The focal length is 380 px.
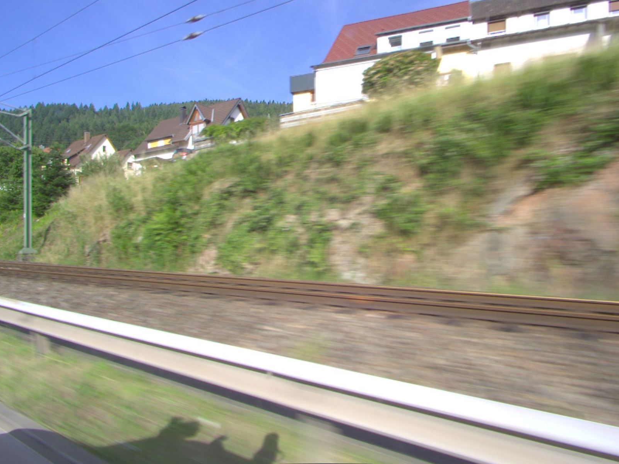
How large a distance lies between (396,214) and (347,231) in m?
1.48

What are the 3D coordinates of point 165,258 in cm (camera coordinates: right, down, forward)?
(-528, 95, 1418)

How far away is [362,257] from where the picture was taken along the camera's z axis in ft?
31.7

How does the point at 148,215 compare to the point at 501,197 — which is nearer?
the point at 501,197

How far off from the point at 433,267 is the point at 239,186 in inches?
274

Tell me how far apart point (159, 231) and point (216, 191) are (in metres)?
2.57

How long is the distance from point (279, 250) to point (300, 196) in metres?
1.69

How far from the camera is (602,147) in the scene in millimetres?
7275

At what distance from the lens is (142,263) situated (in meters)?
14.5

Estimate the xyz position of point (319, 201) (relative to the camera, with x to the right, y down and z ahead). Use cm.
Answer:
(30, -83, 1077)

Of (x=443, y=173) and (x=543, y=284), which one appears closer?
(x=543, y=284)

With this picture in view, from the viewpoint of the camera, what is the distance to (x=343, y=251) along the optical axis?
9970mm

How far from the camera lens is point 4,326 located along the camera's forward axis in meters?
5.72

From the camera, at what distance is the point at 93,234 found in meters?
17.1

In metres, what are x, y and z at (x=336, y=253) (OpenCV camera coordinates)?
(0.72, 0.54, 10.11)

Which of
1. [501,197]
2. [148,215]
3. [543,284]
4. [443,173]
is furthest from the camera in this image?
[148,215]

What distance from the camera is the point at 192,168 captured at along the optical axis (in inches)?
585

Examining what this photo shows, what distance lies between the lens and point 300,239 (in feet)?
35.8

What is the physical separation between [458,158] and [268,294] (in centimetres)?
582

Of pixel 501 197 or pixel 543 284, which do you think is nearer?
pixel 543 284

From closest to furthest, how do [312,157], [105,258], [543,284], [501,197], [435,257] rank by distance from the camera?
[543,284], [501,197], [435,257], [312,157], [105,258]

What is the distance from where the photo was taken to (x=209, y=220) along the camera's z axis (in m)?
13.2

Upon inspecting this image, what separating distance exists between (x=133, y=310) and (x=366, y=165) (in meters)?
6.93
